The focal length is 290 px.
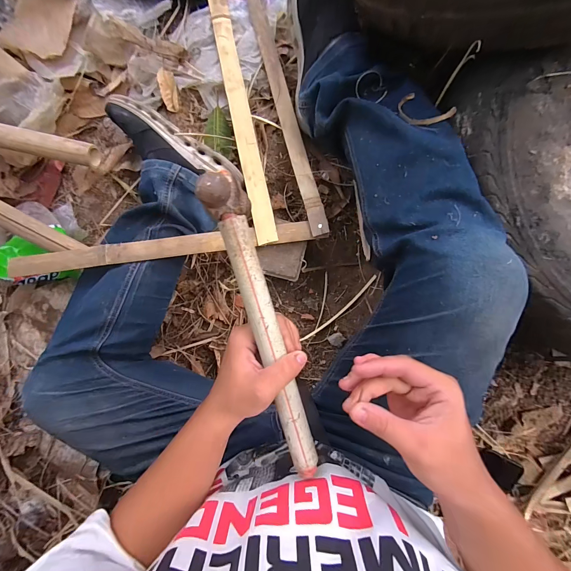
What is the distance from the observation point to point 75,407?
41.1 centimetres

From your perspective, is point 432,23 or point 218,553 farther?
point 432,23

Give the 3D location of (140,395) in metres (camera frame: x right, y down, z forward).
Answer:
(-0.222, 0.168, 0.440)

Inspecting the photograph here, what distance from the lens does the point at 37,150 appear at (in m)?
0.470

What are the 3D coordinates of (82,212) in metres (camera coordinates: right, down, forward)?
(-0.431, -0.156, 0.601)

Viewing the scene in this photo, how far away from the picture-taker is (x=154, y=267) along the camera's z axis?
478mm

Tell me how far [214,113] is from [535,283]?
559mm

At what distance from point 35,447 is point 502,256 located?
87.6 cm

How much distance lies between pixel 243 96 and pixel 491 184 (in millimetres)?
418

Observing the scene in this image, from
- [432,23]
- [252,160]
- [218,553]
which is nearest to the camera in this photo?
[218,553]

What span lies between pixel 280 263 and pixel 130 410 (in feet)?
1.061

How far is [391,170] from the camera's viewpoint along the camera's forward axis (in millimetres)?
383

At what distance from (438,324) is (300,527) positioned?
9.27 inches

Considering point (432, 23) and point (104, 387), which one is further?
point (104, 387)

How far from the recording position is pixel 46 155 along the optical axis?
1.565ft

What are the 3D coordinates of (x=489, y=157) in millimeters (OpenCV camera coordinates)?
(239, -151, 353)

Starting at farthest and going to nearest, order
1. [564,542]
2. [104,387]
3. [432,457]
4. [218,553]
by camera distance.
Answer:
[564,542]
[104,387]
[218,553]
[432,457]

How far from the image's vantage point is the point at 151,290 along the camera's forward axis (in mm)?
479

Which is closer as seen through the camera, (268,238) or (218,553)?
(218,553)

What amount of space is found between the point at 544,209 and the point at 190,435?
45.0 cm

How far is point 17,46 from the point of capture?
0.570 m

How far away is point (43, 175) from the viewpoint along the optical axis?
592 millimetres

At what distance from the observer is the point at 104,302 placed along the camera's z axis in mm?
453
